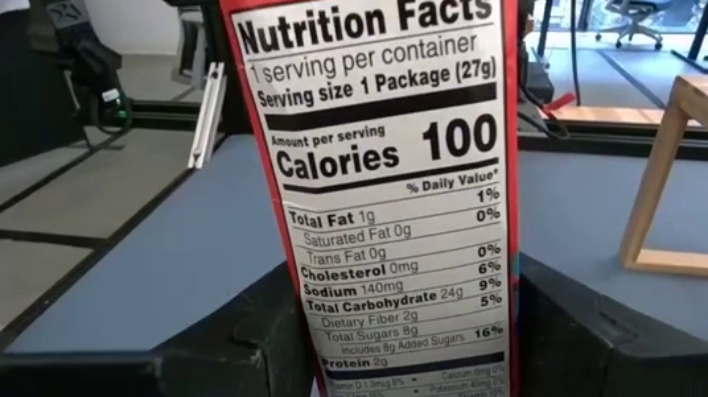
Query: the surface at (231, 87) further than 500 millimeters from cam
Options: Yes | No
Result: Yes
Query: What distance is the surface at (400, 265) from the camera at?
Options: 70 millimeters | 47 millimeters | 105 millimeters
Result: 70 millimeters
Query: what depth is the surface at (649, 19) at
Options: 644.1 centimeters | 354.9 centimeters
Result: 354.9 centimeters
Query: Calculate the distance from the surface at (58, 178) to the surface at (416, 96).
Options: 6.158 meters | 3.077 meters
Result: 3.077 meters
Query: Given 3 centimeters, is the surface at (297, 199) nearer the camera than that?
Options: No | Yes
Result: No
